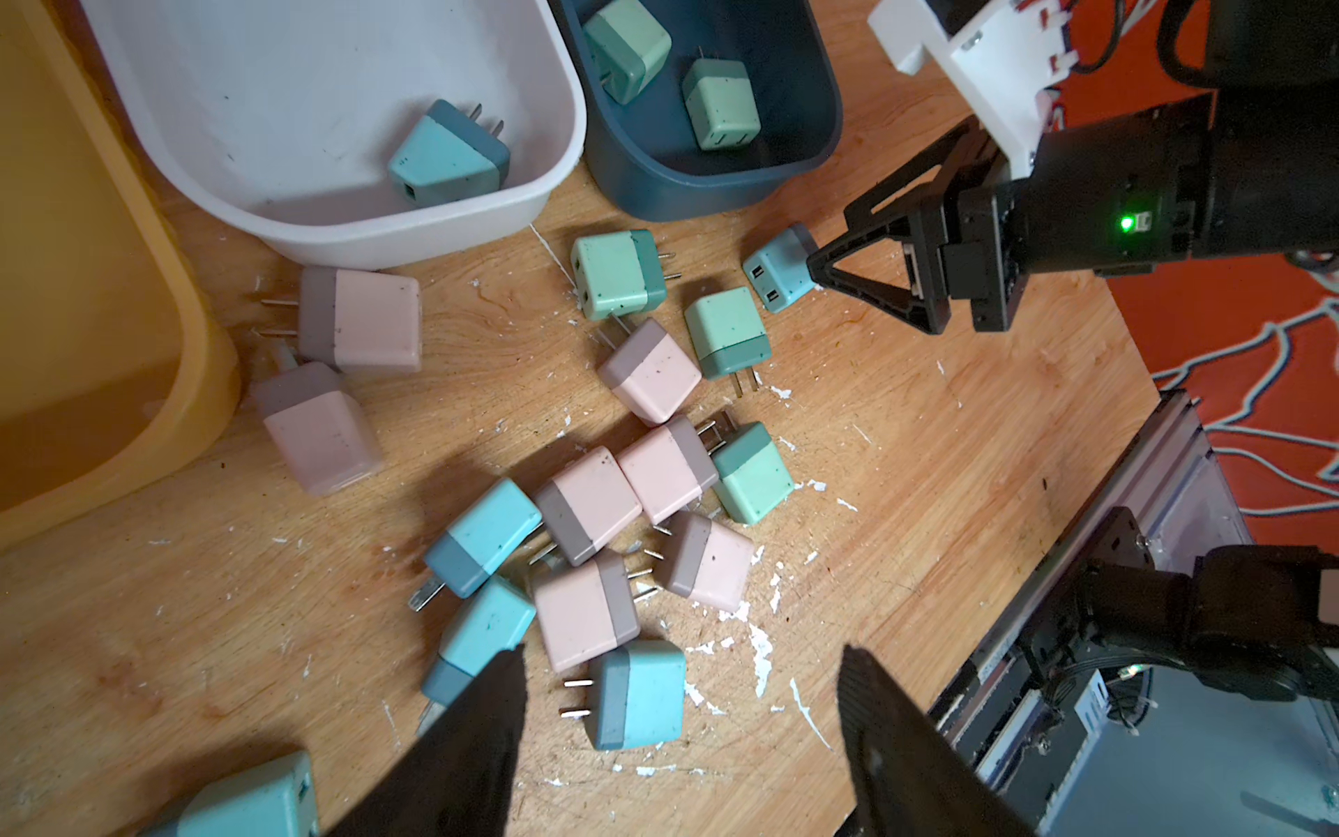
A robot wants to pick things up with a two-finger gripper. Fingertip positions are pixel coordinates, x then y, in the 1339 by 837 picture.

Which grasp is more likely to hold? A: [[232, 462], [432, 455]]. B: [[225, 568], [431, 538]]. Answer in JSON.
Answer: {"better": "A", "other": "misses"}

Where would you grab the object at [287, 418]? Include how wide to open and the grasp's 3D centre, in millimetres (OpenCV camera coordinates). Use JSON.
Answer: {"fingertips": [[270, 463], [395, 409]], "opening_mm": 51, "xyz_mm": [-154, 13, 211]}

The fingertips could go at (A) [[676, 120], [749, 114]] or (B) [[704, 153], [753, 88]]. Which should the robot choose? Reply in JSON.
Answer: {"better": "A", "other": "blocked"}

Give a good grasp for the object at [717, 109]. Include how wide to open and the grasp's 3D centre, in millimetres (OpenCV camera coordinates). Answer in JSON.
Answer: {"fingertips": [[695, 54], [734, 181]], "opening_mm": 89, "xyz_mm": [26, -186, 325]}

